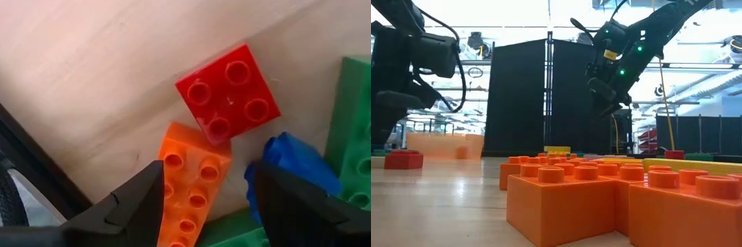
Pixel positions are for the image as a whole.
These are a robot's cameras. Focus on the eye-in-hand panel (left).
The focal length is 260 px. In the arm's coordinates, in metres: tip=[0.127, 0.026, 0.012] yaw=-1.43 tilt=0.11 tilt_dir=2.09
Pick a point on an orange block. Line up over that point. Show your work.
Orange block: at (172, 175)
Going straight down, the gripper lands at: (205, 166)
Offset right in the picture ≈ -0.015 m
Offset up in the picture ≈ -0.007 m
Picture right, in the arm's axes = (cos(yaw), sin(yaw)) = (cos(-1.43), sin(-1.43)) = (0.140, -0.990)
Picture up, in the arm's axes = (-sin(yaw), cos(yaw)) = (0.990, 0.140)
Move = offset right · picture right + offset up · picture up = -0.015 · (0.140, -0.990) + (-0.007) · (0.990, 0.140) = (-0.009, 0.014) m
Target = tip + move = (0.127, 0.026) + (-0.009, 0.014) = (0.118, 0.040) m
Distance to move = √((-0.009)² + 0.014²) = 0.017 m
Lined up before moving (within 0.02 m)? 0.017 < 0.02, so yes
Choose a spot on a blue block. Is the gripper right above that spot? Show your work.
Blue block: at (293, 161)
Going straight down, the gripper lands at: (205, 166)
Offset right in the picture ≈ 0.034 m
Offset up in the picture ≈ 0.007 m
Picture right, in the arm's axes = (cos(yaw), sin(yaw)) = (cos(-1.43), sin(-1.43)) = (0.140, -0.990)
Picture up, in the arm's axes = (-sin(yaw), cos(yaw)) = (0.990, 0.140)
Move = offset right · picture right + offset up · picture up = 0.034 · (0.140, -0.990) + 0.007 · (0.990, 0.140) = (0.012, -0.033) m
Target = tip + move = (0.127, 0.026) + (0.012, -0.033) = (0.139, -0.007) m
Distance to move = √(0.012² + (-0.033)²) = 0.035 m
Lined up (within 0.02 m)? 0.035 ≥ 0.02, so no
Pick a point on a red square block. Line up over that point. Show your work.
Red square block: at (228, 91)
Going straight down, the gripper lands at: (205, 166)
Offset right in the picture ≈ 0.008 m
Offset up in the picture ≈ 0.034 m
Picture right, in the arm's axes = (cos(yaw), sin(yaw)) = (cos(-1.43), sin(-1.43)) = (0.140, -0.990)
Picture up, in the arm's axes = (-sin(yaw), cos(yaw)) = (0.990, 0.140)
Move = offset right · picture right + offset up · picture up = 0.008 · (0.140, -0.990) + 0.034 · (0.990, 0.140) = (0.035, -0.003) m
Target = tip + move = (0.127, 0.026) + (0.035, -0.003) = (0.162, 0.023) m
Distance to move = √(0.035² + (-0.003)²) = 0.035 m
Lined up before moving (within 0.02 m)? 0.035 ≥ 0.02, so no
